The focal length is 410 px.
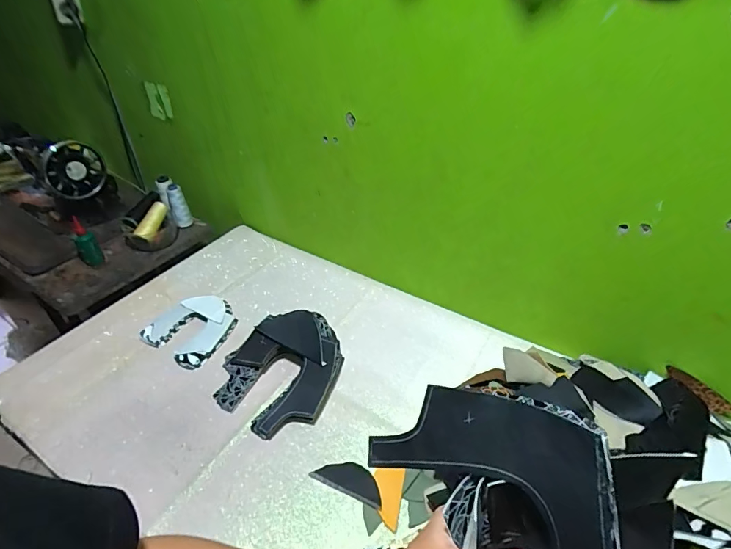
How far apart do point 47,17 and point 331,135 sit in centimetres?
78.3

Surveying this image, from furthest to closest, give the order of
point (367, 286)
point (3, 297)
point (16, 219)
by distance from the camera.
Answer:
point (3, 297)
point (16, 219)
point (367, 286)

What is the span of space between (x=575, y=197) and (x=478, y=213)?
0.548ft

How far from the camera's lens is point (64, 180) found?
3.064 feet

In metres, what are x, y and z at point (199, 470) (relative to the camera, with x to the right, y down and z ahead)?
(-0.236, 0.279, 0.588)

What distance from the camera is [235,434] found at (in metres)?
0.630

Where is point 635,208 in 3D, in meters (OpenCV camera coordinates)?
(0.354, -0.087, 0.542)

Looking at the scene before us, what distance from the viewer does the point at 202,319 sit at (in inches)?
32.06

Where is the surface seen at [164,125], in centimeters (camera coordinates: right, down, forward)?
(-50.8, -37.5, 104.4)

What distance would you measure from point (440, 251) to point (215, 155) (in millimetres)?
616

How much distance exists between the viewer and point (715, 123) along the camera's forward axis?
17.75 inches

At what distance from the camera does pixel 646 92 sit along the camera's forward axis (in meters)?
0.467

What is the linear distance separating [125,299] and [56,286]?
155mm

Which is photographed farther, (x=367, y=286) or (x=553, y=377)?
(x=367, y=286)

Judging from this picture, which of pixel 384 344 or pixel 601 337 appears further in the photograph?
pixel 384 344

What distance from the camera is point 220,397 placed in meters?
0.680

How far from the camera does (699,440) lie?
44.0 centimetres

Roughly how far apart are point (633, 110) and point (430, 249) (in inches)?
16.34

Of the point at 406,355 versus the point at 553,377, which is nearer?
the point at 553,377

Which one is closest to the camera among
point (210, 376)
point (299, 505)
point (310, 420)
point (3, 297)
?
point (299, 505)

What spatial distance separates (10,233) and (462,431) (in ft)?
3.872

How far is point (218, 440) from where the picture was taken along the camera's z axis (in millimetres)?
625

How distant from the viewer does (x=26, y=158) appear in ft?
3.308
